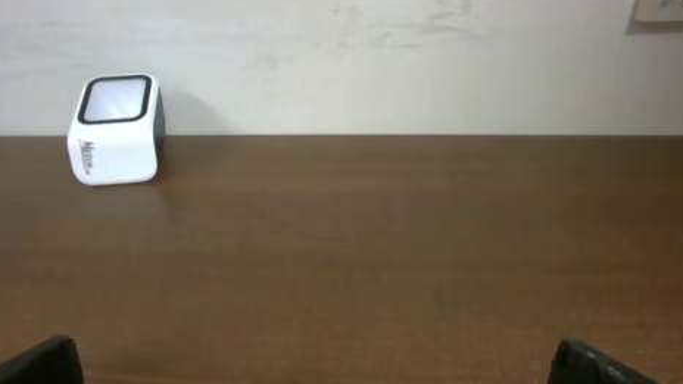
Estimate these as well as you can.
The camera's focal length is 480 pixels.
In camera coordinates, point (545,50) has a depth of 58.1 cm.
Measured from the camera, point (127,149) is 49.3 cm away.
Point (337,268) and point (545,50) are 38.6 cm apart.
